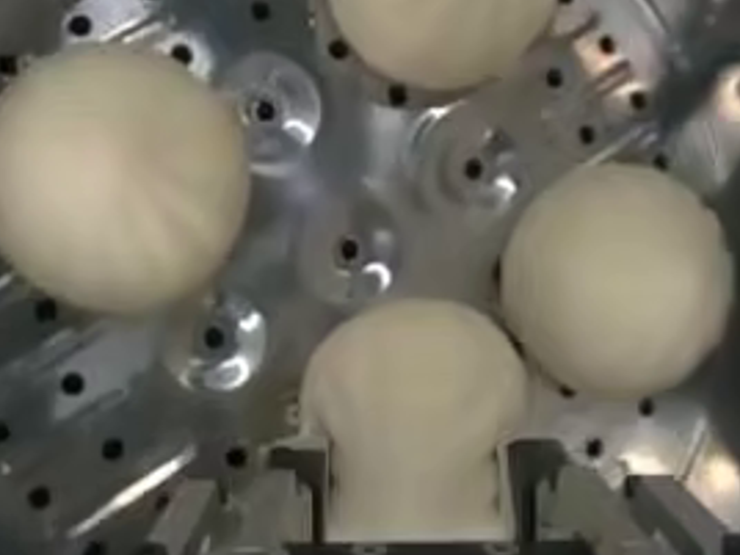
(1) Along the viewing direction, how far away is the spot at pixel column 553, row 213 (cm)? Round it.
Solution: Somewhere near 27 cm.
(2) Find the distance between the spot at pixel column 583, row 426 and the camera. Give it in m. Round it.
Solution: I'd estimate 0.29 m.
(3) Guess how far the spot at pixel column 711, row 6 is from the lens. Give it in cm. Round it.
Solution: Estimated at 29 cm.
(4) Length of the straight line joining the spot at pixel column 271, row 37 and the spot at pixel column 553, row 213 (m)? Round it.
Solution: Approximately 0.11 m.
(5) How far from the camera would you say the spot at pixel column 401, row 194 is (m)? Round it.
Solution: The camera is 0.29 m from the spot at pixel column 401, row 194.
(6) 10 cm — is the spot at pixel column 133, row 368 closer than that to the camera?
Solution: No.
